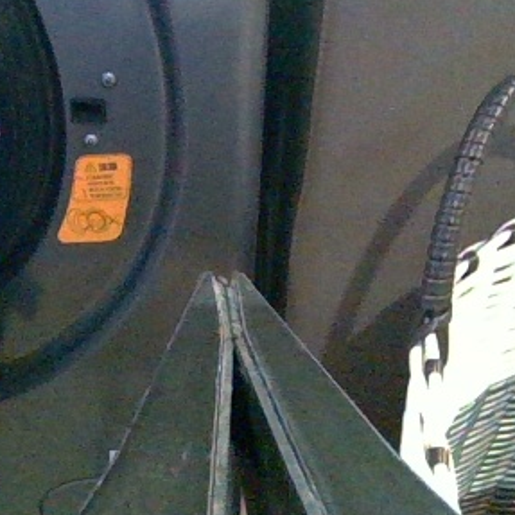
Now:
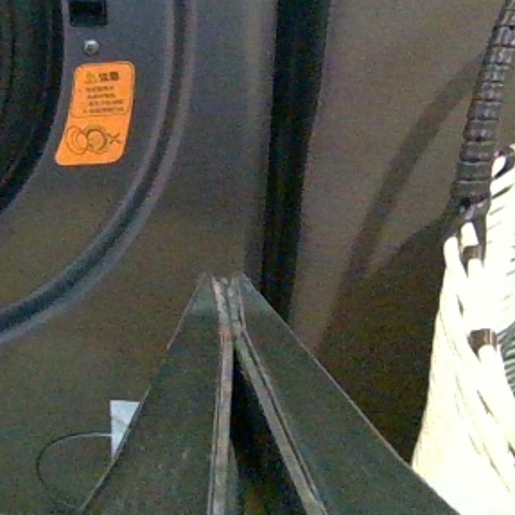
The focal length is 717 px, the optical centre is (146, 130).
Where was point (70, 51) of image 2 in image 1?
[72, 144]
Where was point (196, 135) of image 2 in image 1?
[189, 218]
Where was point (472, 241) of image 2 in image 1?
[434, 351]
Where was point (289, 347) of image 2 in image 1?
on the gripper
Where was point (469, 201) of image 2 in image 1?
[434, 312]
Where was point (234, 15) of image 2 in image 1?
[224, 114]
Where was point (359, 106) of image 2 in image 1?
[341, 190]
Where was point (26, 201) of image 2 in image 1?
[29, 274]
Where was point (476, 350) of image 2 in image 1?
[434, 465]
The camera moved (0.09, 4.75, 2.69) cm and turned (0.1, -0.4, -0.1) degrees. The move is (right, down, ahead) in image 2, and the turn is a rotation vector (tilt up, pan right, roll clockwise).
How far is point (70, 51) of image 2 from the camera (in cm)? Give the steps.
Match in image 1: (72, 144)
Lens distortion: small
Corrected for the turn = (72, 144) rotated by (-0.1, 0.4, 0.1) degrees = (77, 145)
Shift in y = 145 − 51 = 94 px
Pixels from centre = 145 − 130 = 15 px
Depth = (focal length × move down − pixels from centre × move ahead) / shift = (717 × 4.75 − 15 × 2.69) / 94 = (3405.75 − 40.35) / 94 = 3365.4 / 94 = 35.8 cm
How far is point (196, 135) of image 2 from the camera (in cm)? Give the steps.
Match in image 1: (189, 218)
Lens distortion: small
Corrected for the turn = (189, 218) rotated by (-0.1, 0.4, 0.1) degrees = (194, 219)
Shift in y = 219 − 135 = 84 px
Pixels from centre = 219 − 130 = 89 px
Depth = (focal length × move down − pixels from centre × move ahead) / shift = (717 × 4.75 − 89 × 2.69) / 84 = (3405.75 − 239.41) / 84 = 3166.34 / 84 = 37.7 cm
